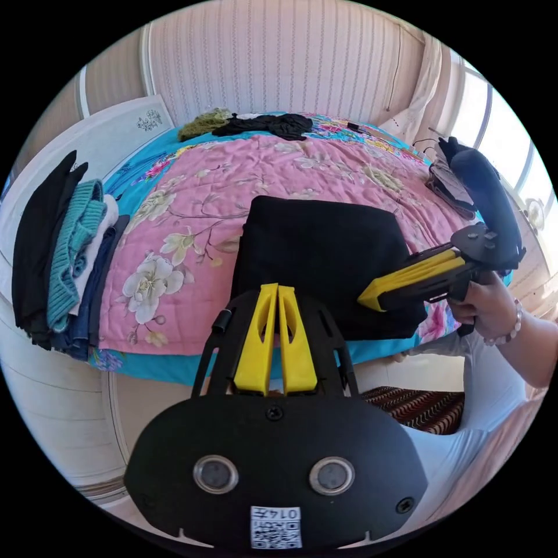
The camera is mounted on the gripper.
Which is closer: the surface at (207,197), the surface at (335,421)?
surface at (335,421)
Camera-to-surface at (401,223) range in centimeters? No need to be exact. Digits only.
34
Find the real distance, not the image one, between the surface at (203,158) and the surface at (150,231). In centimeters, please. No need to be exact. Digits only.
42
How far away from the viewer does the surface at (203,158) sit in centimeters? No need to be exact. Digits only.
48
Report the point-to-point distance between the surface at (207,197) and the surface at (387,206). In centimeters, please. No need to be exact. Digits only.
49
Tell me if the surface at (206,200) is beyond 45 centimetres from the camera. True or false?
false
